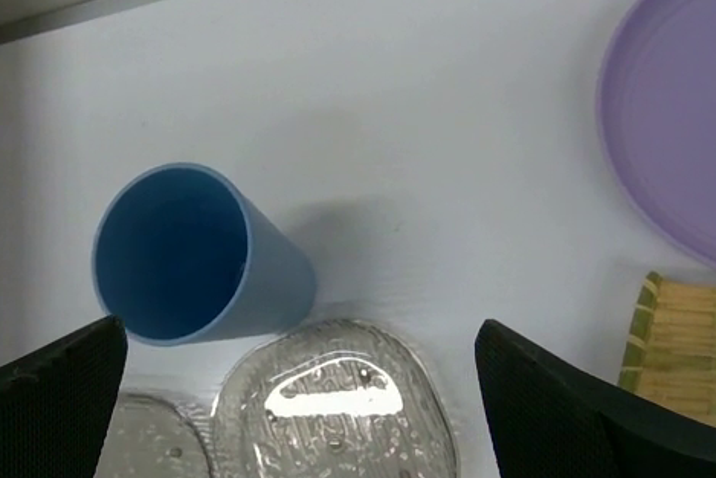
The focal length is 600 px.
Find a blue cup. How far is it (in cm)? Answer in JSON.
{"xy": [194, 261], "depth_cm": 35.9}
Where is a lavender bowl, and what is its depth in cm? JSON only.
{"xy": [713, 100], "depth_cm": 32.8}
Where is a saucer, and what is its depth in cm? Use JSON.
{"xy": [339, 451], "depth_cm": 36.1}
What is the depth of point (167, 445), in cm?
39.7
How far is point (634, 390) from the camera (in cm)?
29.3
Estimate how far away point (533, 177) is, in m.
0.356
